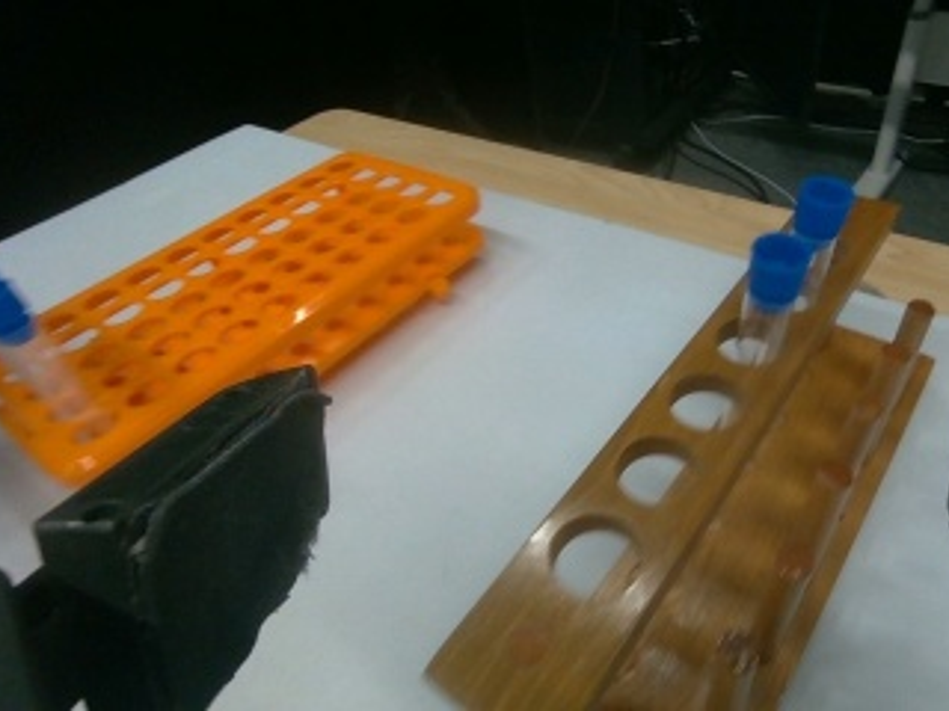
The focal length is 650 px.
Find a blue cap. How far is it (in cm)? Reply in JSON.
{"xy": [828, 197], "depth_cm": 19.4}
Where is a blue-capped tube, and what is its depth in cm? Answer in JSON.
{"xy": [778, 253], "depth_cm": 17.9}
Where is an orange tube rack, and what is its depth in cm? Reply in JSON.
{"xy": [265, 297], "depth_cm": 31.3}
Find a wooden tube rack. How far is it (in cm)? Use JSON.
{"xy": [683, 638], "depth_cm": 21.0}
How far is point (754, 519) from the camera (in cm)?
23.9
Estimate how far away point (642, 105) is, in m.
1.638
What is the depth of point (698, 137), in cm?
189.8
